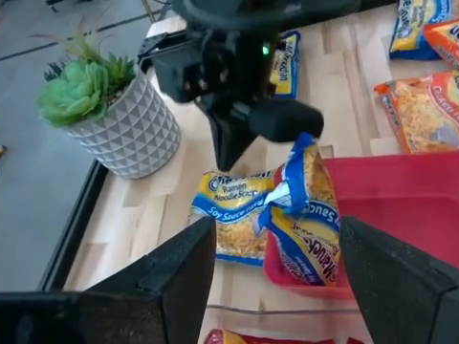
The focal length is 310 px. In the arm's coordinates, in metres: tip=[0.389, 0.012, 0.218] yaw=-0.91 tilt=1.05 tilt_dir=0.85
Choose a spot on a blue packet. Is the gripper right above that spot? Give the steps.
Blue packet: at (300, 206)
Where the gripper would land: (339, 342)
Offset right in the image: about -0.004 m
Offset up in the image: about 0.068 m
Image right, in the arm's axes = (cos(yaw), sin(yaw)) = (cos(-0.91), sin(-0.91)) = (0.614, -0.790)
Image up, in the arm's axes = (-sin(yaw), cos(yaw)) = (0.790, 0.614)
Move = offset right * image right + offset up * image up = -0.004 * (0.614, -0.790) + 0.068 * (0.790, 0.614) = (0.051, 0.045) m
New position = tip + move = (0.389, 0.012) + (0.051, 0.045) = (0.440, 0.057) m
Distance to move = sqrt(0.051^2 + 0.045^2) = 0.068 m
Lined up (within 0.02 m)? 0.068 >= 0.02, so no
